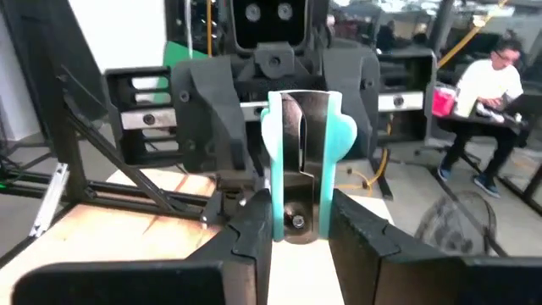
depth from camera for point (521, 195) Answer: 278.3 cm
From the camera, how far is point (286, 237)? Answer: 9.9 cm
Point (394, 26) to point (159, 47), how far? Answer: 295.6 cm
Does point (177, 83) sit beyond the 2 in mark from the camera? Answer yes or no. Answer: yes
